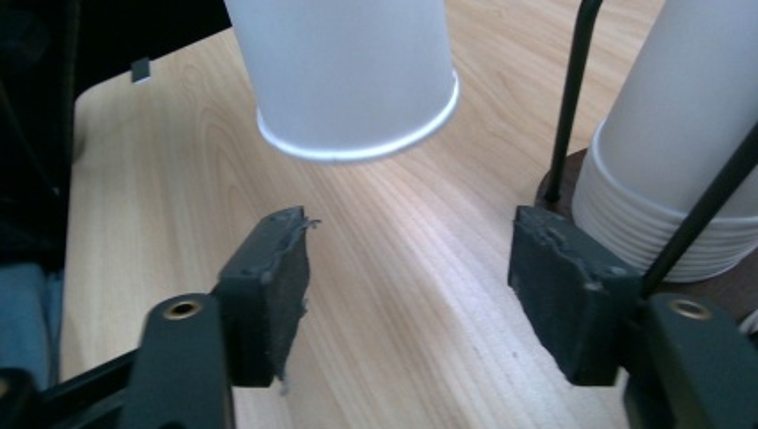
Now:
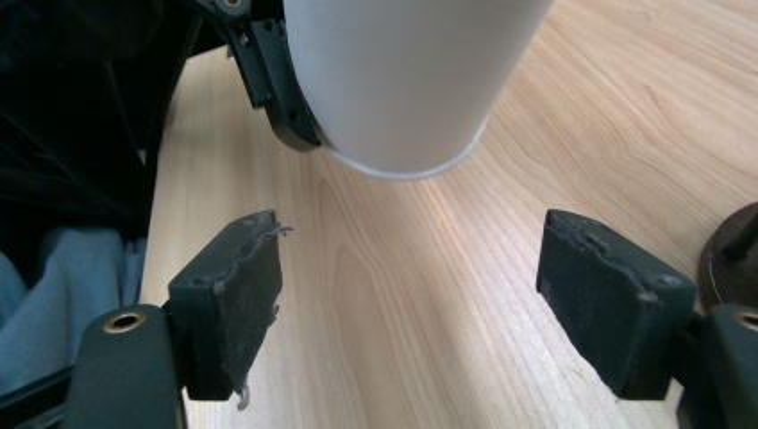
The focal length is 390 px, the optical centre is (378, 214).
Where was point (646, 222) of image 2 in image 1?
[497, 183]
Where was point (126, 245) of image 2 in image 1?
[48, 277]
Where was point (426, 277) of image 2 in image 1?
[326, 255]
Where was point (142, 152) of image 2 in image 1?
[55, 189]
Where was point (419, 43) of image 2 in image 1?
moved
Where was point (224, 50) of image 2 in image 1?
[128, 75]
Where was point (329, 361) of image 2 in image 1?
hidden
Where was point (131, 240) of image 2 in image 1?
[53, 271]
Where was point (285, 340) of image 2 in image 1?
hidden
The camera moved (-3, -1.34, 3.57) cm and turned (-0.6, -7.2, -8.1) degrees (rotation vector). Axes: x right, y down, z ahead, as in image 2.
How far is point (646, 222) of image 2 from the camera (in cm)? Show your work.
In image 1: (497, 183)
Lens distortion: small
With the camera's turn undone = (497, 183) rotated by (0.6, 7.2, 8.1) degrees = (557, 199)
Parallax in x = 557 − 646 = -89 px
Pixels from centre = 557 − 378 = 179 px
Depth = (focal length × move right − pixels from centre × move ahead) / parallax = (390 × (-3) − 179 × 3.57) / (-89) = (-1170 − 639.03) / (-89) = -1809.03 / (-89) = 20.3 cm
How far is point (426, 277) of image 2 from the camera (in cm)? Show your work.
In image 1: (326, 255)
Lens distortion: small
With the camera's turn undone = (326, 255) rotated by (0.6, 7.2, 8.1) degrees = (370, 246)
Parallax in x = 370 − 426 = -56 px
Pixels from centre = 370 − 378 = -8 px
Depth = (focal length × move right − pixels from centre × move ahead) / parallax = (390 × (-3) − (-8) × 3.57) / (-56) = (-1170 − (-28.56)) / (-56) = -1141.44 / (-56) = 20.4 cm
